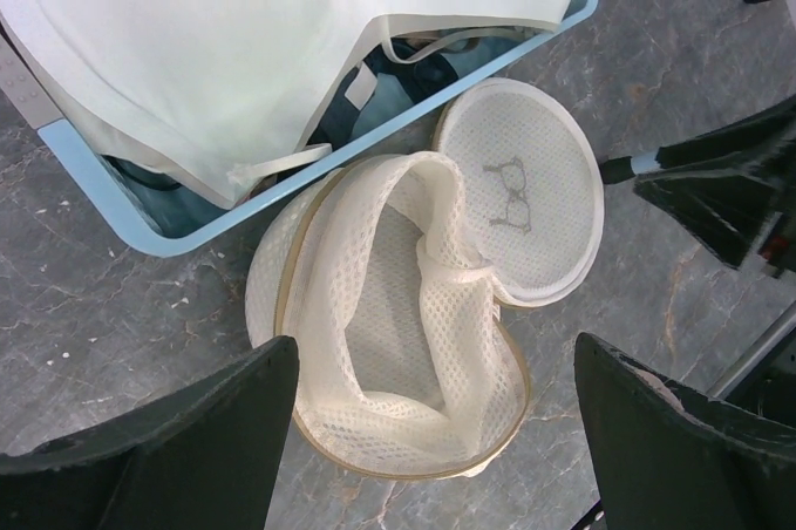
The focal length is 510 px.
The Euclidean distance from the gripper fingertips to the bag near 192,82 is 16.4 centimeters.
Relative to the jaws, the side-to-side position of the blue basket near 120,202 is 12.3 centimeters left.
The gripper's remaining advance to be level with the blue basket is 7.0 centimeters.
